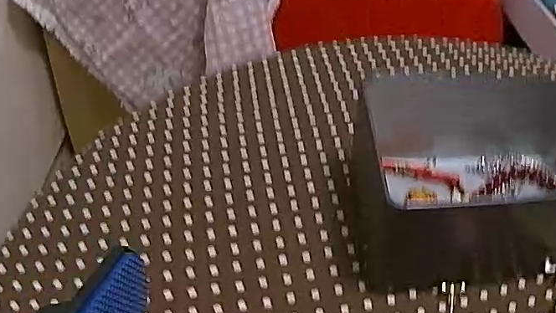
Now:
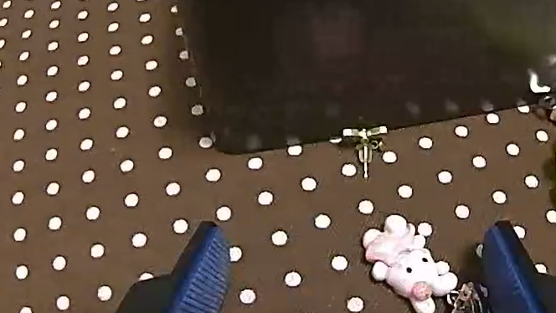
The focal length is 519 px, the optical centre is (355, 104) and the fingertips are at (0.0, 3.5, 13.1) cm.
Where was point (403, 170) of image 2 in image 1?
[471, 309]
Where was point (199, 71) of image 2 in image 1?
[363, 245]
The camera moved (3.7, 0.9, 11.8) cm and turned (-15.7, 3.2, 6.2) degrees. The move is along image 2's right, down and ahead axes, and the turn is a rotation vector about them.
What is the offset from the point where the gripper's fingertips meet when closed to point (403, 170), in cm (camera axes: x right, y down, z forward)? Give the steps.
Match in image 1: (471, 309)
Lens distortion: too large to triangulate
Depth by eye ≈ 14.1 cm
Right of the camera = (x - centre x) * depth / focal length = (403 - 355) * 14.1 / 519 = 1.3 cm
Down from the camera = (y - centre y) * depth / focal length = (170 - 104) * 14.1 / 519 = 1.8 cm
Offset = (right, down, depth) - fingertips = (1.3, 1.8, 14.1) - (0.0, 3.5, 13.1) = (1.3, -1.7, 1.0) cm
Between the fingers? maybe
